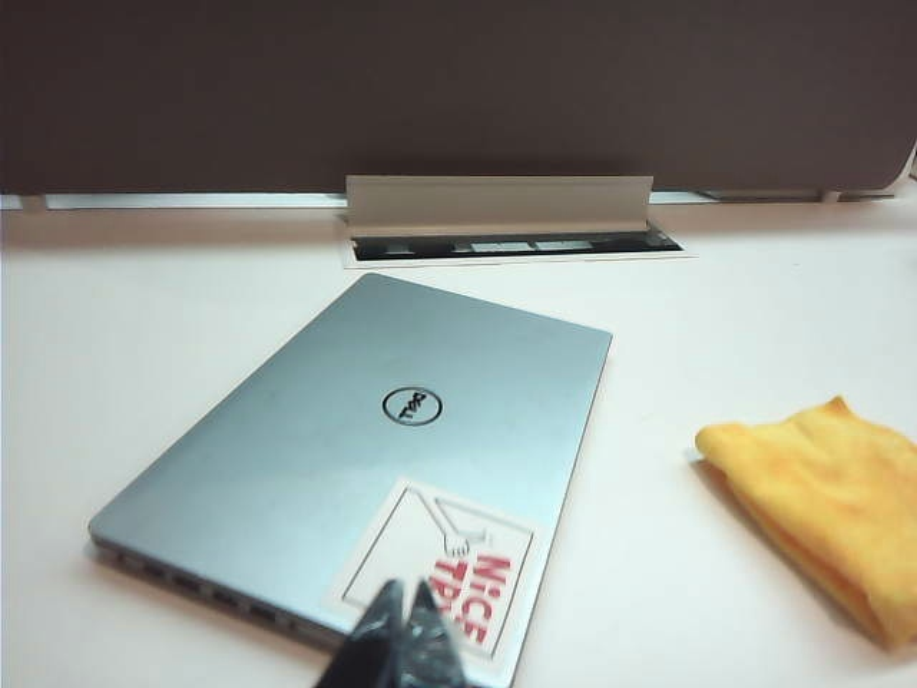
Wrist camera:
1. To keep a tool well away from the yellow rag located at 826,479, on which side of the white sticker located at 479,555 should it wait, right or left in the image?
Left
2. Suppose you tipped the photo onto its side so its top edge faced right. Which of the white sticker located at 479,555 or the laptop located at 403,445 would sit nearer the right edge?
The laptop
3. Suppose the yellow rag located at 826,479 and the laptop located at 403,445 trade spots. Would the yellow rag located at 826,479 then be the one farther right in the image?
No
